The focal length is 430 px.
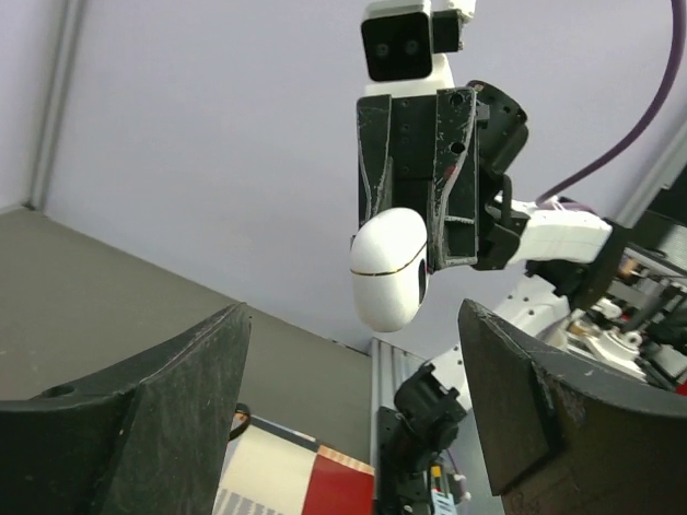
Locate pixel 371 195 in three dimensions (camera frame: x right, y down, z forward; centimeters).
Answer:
(1.4, -3.2, 21.7)

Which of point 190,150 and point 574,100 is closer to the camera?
point 574,100

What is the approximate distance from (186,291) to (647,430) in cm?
79.0

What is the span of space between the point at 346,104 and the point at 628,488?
74.6cm

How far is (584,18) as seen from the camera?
0.669 m

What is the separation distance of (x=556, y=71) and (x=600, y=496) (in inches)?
31.04

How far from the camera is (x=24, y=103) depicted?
72.8cm

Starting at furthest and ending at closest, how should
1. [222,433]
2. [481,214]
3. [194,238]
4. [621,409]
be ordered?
[194,238] > [481,214] > [222,433] > [621,409]

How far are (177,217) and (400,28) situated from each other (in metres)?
0.689

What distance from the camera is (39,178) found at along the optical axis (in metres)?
0.818

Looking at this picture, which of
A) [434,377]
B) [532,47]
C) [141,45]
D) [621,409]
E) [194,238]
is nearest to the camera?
[621,409]

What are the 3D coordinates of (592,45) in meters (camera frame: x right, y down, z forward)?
(0.405, -0.346, 0.682)

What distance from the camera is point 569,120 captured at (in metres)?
0.725

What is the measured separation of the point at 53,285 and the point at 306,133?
0.471 m

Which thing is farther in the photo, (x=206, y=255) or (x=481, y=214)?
(x=206, y=255)

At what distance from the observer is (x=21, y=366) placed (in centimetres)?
50.0

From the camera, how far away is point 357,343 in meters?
0.903

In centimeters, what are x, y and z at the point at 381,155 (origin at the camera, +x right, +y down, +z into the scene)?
(2.1, -5.7, 23.8)

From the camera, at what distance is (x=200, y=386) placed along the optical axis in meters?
0.102

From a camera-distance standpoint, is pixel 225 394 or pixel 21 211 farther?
pixel 21 211

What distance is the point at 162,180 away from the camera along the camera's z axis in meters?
0.814

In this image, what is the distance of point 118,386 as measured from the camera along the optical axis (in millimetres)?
77

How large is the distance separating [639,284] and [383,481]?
815 millimetres
